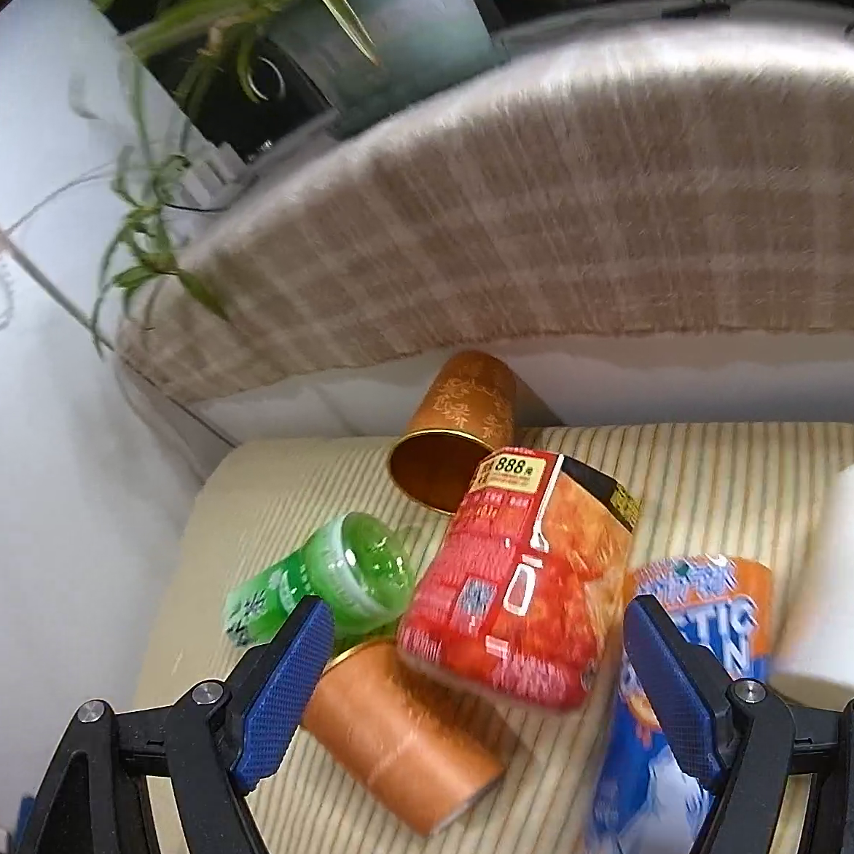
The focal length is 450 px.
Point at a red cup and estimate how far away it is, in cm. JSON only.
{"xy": [523, 571], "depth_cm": 15.5}
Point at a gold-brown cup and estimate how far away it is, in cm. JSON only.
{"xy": [459, 425], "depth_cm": 22.2}
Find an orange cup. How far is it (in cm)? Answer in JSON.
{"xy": [401, 732], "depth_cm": 16.3}
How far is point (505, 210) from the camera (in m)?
0.17
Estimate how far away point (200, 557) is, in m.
0.39
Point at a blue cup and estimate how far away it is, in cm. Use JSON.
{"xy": [637, 792], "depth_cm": 11.2}
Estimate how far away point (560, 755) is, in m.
0.18
